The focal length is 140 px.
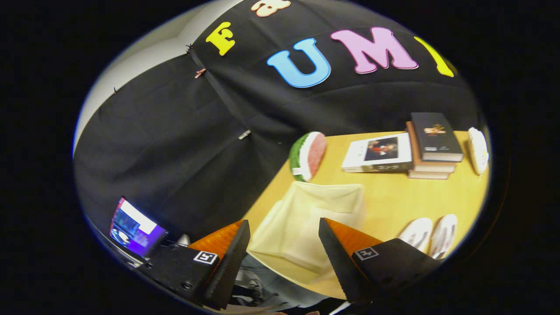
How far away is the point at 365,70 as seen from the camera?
0.474m

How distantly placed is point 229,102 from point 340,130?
85.1 centimetres

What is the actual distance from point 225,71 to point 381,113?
3.558 ft

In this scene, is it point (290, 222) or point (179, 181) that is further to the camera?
point (179, 181)

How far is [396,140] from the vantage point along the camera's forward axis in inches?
16.68

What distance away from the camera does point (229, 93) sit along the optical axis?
0.936 meters

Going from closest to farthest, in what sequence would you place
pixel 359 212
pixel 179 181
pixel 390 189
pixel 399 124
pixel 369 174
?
1. pixel 359 212
2. pixel 390 189
3. pixel 369 174
4. pixel 399 124
5. pixel 179 181

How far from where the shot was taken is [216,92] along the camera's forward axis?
3.071 feet

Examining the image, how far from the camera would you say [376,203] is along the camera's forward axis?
0.370 m

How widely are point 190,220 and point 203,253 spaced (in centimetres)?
99.2

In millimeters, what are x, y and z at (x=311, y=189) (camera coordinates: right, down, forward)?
(74, 82, 378)

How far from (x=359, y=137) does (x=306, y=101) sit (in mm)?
400

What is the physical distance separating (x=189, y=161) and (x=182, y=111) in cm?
42.9

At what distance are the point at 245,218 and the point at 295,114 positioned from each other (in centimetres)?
75.1

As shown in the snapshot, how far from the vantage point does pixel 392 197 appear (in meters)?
0.347

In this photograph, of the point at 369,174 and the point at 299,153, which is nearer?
the point at 369,174

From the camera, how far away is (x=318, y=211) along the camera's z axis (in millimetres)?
462

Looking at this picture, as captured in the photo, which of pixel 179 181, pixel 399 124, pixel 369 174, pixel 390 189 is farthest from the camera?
pixel 179 181

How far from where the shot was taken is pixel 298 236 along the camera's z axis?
0.423 m

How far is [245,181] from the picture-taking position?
1052mm

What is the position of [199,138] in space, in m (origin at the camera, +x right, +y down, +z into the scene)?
(-0.600, -0.197, 0.872)

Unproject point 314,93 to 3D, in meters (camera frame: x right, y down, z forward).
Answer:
(0.175, -0.461, 0.724)

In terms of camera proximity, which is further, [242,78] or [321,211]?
[242,78]
